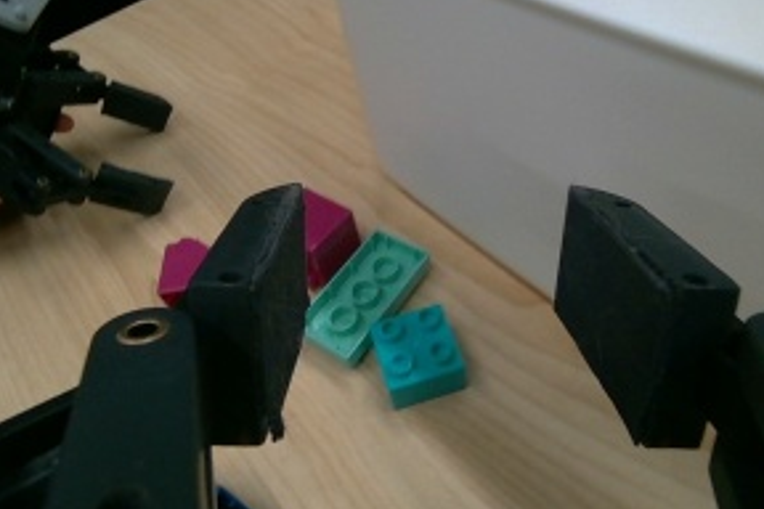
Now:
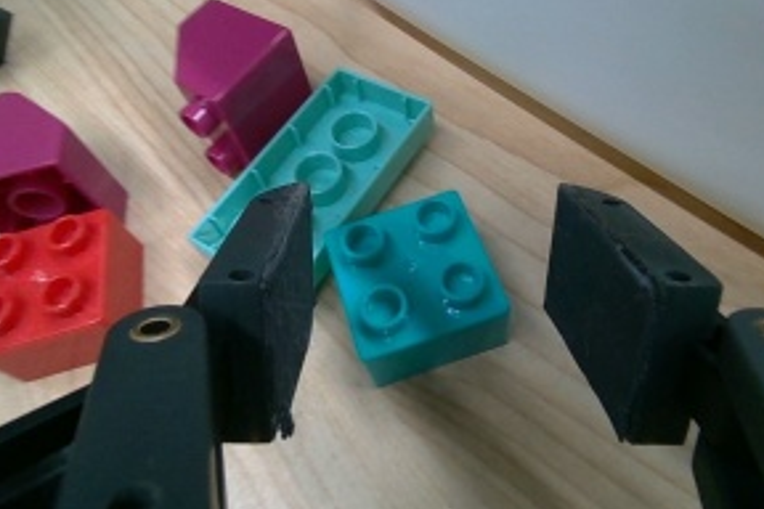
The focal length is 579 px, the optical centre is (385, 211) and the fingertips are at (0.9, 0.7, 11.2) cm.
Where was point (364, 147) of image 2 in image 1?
[391, 276]
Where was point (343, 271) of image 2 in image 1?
[379, 345]
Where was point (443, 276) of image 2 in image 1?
[431, 348]
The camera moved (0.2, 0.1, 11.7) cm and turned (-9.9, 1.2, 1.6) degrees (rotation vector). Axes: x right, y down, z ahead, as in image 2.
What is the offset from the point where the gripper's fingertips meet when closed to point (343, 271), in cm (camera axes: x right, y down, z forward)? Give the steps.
In image 1: (379, 345)
Lens distortion: small
Without the rotation = (379, 345) rotated by (9.9, -1.2, -1.6) degrees = (369, 243)
Disparity in y = 243 - 271 = -28 px
Pixels from centre = 243 - 211 = 32 px
Depth = (focal length * move down - pixels from centre * move ahead) / disparity = (579 * 0.1 - 32 * 11.7) / (-28) = (57.9 - 374.4) / (-28) = -316.5 / (-28) = 11.3 cm
Right of the camera = (x - centre x) * depth / focal length = (343 - 385) * 11.3 / 579 = -0.8 cm
Down from the camera = (y - centre y) * depth / focal length = (271 - 211) * 11.3 / 579 = 1.2 cm
From the fingertips = (right, down, depth) - fingertips = (-0.8, 1.2, 11.3) - (0.9, 0.7, 11.2) = (-1.7, 0.5, 0.1) cm
If I closed now, would that point be between the fingertips? yes
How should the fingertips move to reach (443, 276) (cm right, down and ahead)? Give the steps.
In image 1: (431, 348)
Lens distortion: small, but there's too little parallax to triangulate reliably
Depth by eye: about 11.5 cm
Right of the camera = (x - centre x) * depth / focal length = (443 - 385) * 11.5 / 579 = 1.2 cm
Down from the camera = (y - centre y) * depth / focal length = (276 - 211) * 11.5 / 579 = 1.3 cm
From the fingertips = (right, down, depth) - fingertips = (1.2, 1.3, 11.5) - (0.9, 0.7, 11.2) = (0.3, 0.6, 0.3) cm
If I closed now, would that point be between the fingertips? yes
